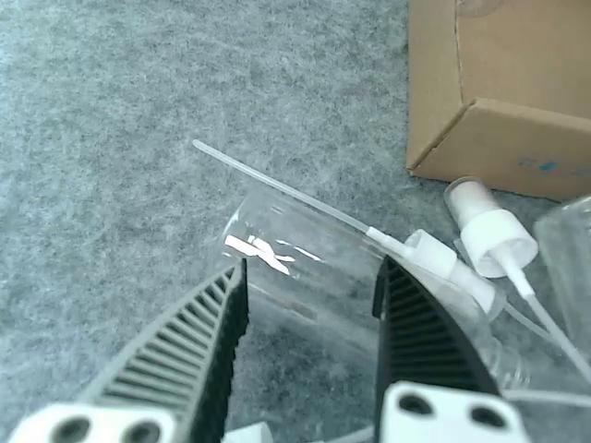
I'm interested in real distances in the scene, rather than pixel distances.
distance from the spot at [18, 297] to the spot at [121, 58] = 12.8 cm.
3D dist the spot at [357, 236] to the spot at [417, 36] = 13.4 cm.
the spot at [303, 423] compared to the spot at [357, 236], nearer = The spot at [303, 423].
